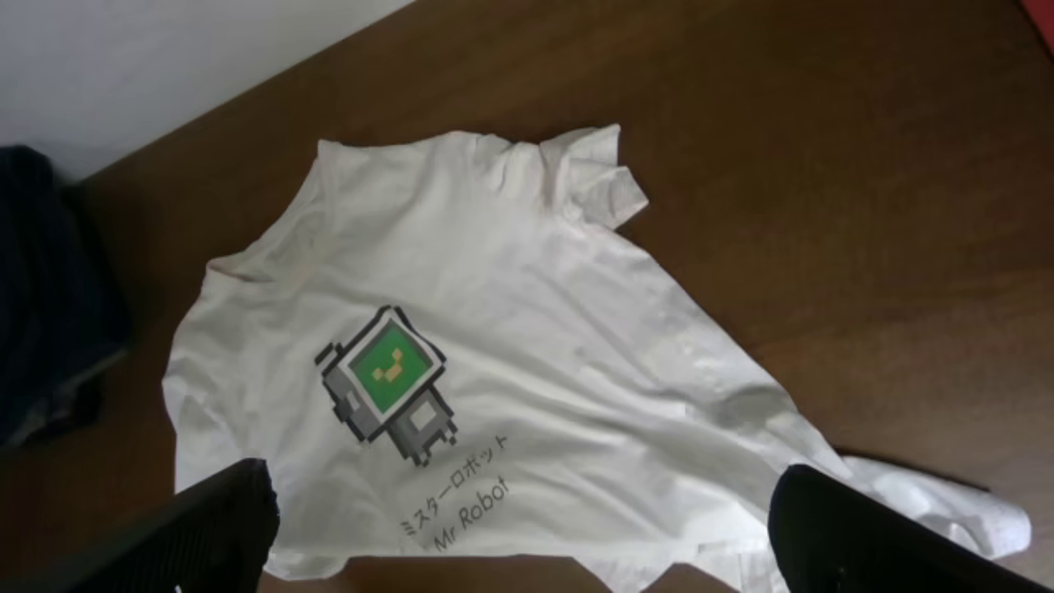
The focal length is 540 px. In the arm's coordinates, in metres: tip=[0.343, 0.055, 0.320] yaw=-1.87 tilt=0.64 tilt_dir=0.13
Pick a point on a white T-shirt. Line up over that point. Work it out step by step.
White T-shirt: pixel (491, 397)
Where the gripper would land: (652, 402)
Offset right in the image ≈ -0.131 m
Offset up in the image ≈ 0.001 m
Image right, in the arm's axes = (cos(yaw), sin(yaw)) = (cos(-1.87), sin(-1.87)) = (-0.295, -0.956)
Image up, in the arm's axes = (-sin(yaw), cos(yaw)) = (0.956, -0.295)
Move = offset right × image right + offset up × image up = -0.131 × (-0.295, -0.956) + 0.001 × (0.956, -0.295) = (0.040, 0.125) m
Goal = tip + move = (0.343, 0.055) + (0.040, 0.125) = (0.383, 0.180) m
Distance to move = √(0.040² + 0.125²) = 0.131 m
Lined up already (within 0.02 m)? 0.131 ≥ 0.02, so no
